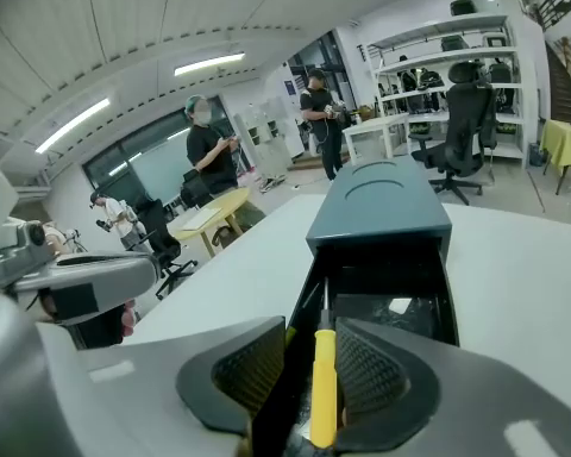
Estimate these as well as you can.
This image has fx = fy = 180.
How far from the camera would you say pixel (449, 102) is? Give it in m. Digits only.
0.8
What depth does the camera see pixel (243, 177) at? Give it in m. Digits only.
4.3
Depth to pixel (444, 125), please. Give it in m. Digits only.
2.2
